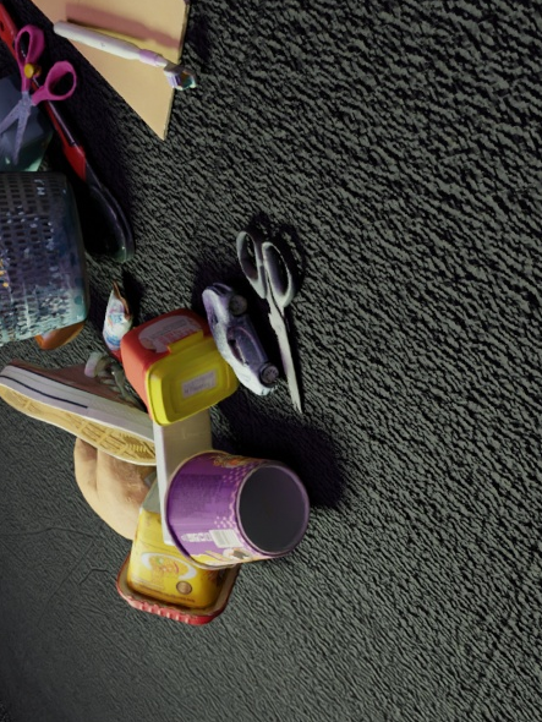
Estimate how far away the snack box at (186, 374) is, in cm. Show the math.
Edge pixels: (150, 319), (203, 411)
Physical size ≈ 9.5 cm
Size in pixels = √((203 − 150)² + (411 − 319)²) = 106 px
Focal length ≈ 1120 px
Distance = focal length × physical size / size in pixels = 1120 × 9.5 / 106 = 100.4 cm
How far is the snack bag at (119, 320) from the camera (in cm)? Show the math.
Edge pixels: (115, 283), (117, 357)
Physical size ≈ 7.6 cm
Size in pixels = √((117 − 115)² + (357 − 283)²) = 74 px
Distance = focal length × physical size / size in pixels = 1120 × 7.6 / 74 = 115.0 cm
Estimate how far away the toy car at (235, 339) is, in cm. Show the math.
Edge pixels: (212, 284), (264, 396)
Physical size ≈ 10.4 cm
Size in pixels = √((264 − 212)² + (396 − 284)²) = 123 px
Distance = focal length × physical size / size in pixels = 1120 × 10.4 / 123 = 94.7 cm
